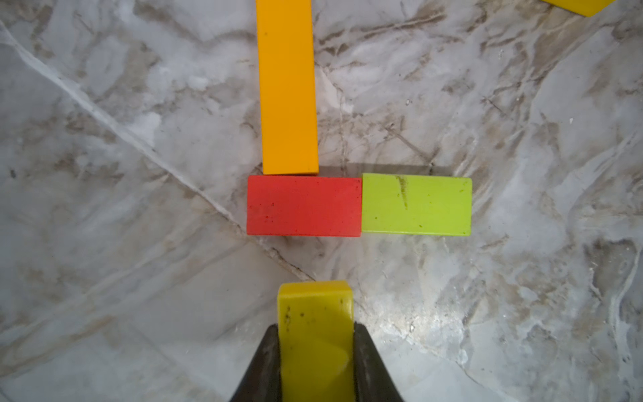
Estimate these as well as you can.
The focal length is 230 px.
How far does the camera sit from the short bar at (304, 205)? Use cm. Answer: 12.1
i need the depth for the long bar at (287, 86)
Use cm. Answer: 12.1
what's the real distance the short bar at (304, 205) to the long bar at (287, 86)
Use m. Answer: 0.061
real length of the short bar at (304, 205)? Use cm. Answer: 6.1
